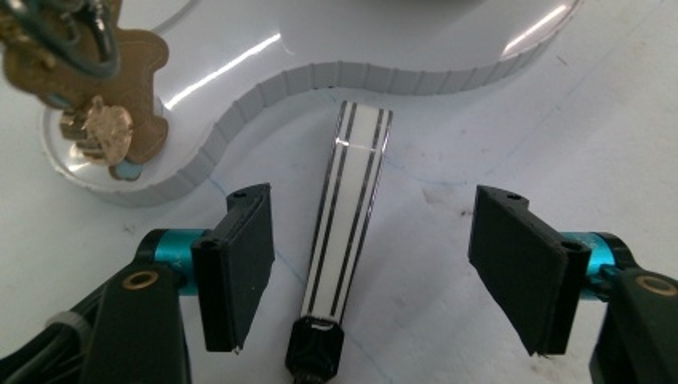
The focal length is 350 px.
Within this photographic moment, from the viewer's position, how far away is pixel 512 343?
0.12 meters

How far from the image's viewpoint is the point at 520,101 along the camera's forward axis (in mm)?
143

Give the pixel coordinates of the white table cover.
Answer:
[608,120]

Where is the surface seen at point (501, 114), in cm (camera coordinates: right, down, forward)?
(6.6, -3.2, 14.1)

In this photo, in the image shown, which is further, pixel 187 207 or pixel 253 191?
pixel 187 207

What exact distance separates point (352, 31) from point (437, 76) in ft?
0.12

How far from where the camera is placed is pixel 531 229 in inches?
2.90

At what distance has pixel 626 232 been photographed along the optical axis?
5.12 inches

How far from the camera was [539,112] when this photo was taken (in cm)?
14.2

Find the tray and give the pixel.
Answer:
(258, 100)

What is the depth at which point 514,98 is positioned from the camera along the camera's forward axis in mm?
143

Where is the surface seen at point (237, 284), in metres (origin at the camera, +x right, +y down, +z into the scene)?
(-0.021, 0.019, 0.073)

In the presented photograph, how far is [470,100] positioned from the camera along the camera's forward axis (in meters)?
0.14

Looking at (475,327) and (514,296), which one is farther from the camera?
(475,327)

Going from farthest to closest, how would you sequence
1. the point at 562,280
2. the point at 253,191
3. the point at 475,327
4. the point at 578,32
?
the point at 578,32, the point at 475,327, the point at 253,191, the point at 562,280

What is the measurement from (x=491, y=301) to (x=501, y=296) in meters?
0.04

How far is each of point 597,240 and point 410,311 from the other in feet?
0.20

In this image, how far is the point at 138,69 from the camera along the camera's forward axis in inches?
3.60

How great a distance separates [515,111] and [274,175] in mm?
101
